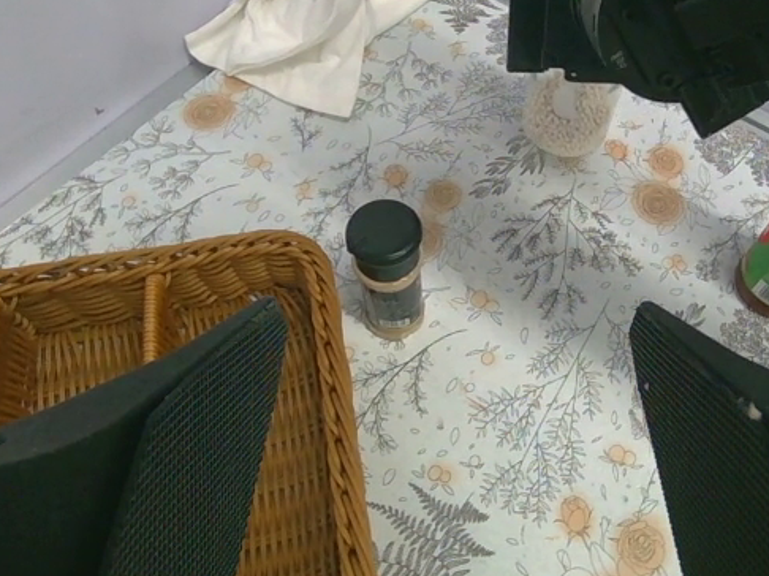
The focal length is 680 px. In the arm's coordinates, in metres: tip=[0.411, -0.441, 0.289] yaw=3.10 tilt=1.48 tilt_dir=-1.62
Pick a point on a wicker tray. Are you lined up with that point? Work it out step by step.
Wicker tray: at (325, 361)
Where the gripper would land if lowered straight down: (437, 546)
Gap right in the picture: about -0.063 m
Gap up in the picture: about 0.080 m
Picture right, in the arm's axes = (cos(yaw), sin(yaw)) = (cos(3.10), sin(3.10)) = (-0.999, 0.042)
Picture up, in the arm's axes = (-sin(yaw), cos(yaw)) = (-0.042, -0.999)
Move = gap right * picture right + gap up * picture up = -0.063 * (-0.999, 0.042) + 0.080 * (-0.042, -0.999) = (0.060, -0.083) m
Goal = tip + move = (0.411, -0.441) + (0.060, -0.083) = (0.471, -0.524) m
Length of the move = sqrt(0.060^2 + (-0.083)^2) = 0.102 m
Lined up (within 0.02 m)? 0.102 >= 0.02, so no
